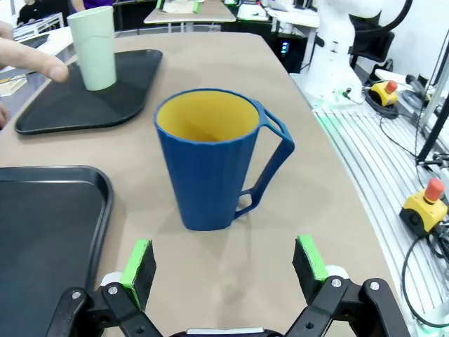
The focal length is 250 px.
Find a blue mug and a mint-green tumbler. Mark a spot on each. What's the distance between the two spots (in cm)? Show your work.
Blue mug: pixel (208, 128), depth ≈ 22.4 cm
Mint-green tumbler: pixel (91, 24), depth ≈ 34.5 cm
Difference in the image plane ≈ 30.5 cm
Depth difference = 34.5 - 22.4 = 12.1 cm
Total distance = √(difference in the image plane² + depth difference²) = √(30.5² + 12.1²) = 32.8 cm
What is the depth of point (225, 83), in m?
0.47
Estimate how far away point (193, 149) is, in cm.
15.8
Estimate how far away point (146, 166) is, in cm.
30.1
